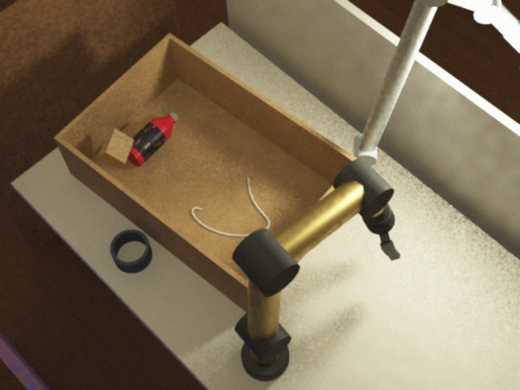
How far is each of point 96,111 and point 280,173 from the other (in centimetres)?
47.6

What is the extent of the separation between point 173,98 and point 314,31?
422 mm

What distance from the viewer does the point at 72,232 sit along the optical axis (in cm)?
205.5

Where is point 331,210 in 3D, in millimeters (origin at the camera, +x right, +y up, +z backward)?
(129, -27, -1536)

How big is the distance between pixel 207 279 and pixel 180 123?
0.452m

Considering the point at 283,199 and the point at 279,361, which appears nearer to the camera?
the point at 279,361

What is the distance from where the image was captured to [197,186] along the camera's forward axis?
2.101m

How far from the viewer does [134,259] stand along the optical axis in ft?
6.609

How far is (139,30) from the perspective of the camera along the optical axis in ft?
8.187

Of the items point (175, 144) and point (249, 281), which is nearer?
point (249, 281)

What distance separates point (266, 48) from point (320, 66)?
0.758ft

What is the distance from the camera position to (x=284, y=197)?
2077 millimetres

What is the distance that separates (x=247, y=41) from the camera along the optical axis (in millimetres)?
2392

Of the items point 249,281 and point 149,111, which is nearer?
point 249,281

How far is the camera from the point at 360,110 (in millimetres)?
2157

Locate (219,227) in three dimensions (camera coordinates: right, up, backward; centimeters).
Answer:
(-9.7, -8.0, -204.3)

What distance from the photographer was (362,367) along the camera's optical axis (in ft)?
6.123
